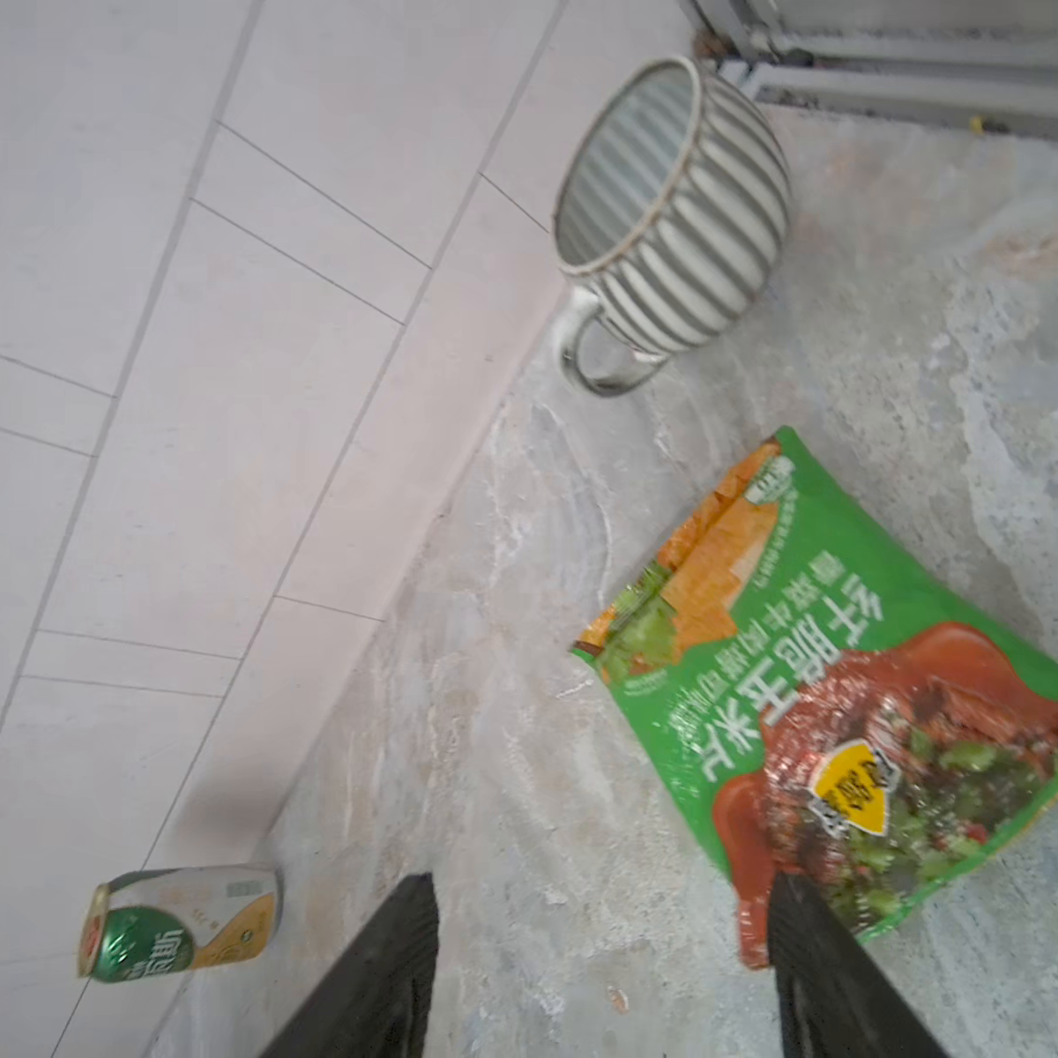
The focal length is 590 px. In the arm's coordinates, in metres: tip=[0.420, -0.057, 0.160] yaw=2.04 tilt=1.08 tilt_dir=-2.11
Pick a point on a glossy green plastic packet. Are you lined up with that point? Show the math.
Glossy green plastic packet: at (838, 677)
Spot straight below the gripper: (859, 867)
Gap right in the image ≈ 0.002 m
Gap up in the image ≈ 0.050 m
Image right, in the arm's axes = (cos(yaw), sin(yaw)) = (cos(2.04), sin(2.04)) = (-0.452, 0.892)
Image up, in the arm's axes = (-sin(yaw), cos(yaw)) = (-0.892, -0.452)
Move = gap right × image right + gap up × image up = 0.002 × (-0.452, 0.892) + 0.050 × (-0.892, -0.452) = (-0.046, -0.021) m
Goal = tip + move = (0.420, -0.057) + (-0.046, -0.021) = (0.374, -0.078) m
Distance to move = √((-0.046)² + (-0.021)²) = 0.051 m
Lined up (within 0.02 m)? 0.051 ≥ 0.02, so no
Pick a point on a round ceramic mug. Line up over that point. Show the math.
Round ceramic mug: at (707, 248)
Spot straight below the gripper: (859, 867)
Gap right in the image ≈ -0.016 m
Gap up in the image ≈ 0.211 m
Image right, in the arm's axes = (cos(yaw), sin(yaw)) = (cos(2.04), sin(2.04)) = (-0.452, 0.892)
Image up, in the arm's axes = (-sin(yaw), cos(yaw)) = (-0.892, -0.452)
Move = gap right × image right + gap up × image up = -0.016 × (-0.452, 0.892) + 0.211 × (-0.892, -0.452) = (-0.181, -0.110) m
Goal = tip + move = (0.420, -0.057) + (-0.181, -0.110) = (0.239, -0.167) m
Distance to move = √((-0.181)² + (-0.110)²) = 0.212 m
Already lined up (within 0.02 m)? 0.212 ≥ 0.02, so no
